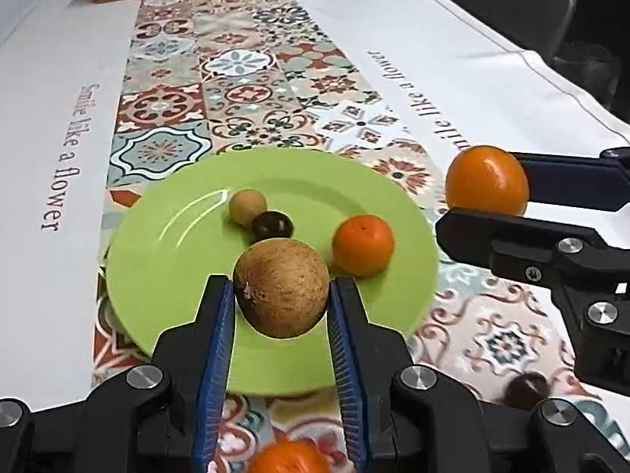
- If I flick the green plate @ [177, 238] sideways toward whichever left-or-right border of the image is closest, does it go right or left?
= left
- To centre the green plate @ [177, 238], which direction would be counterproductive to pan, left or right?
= right
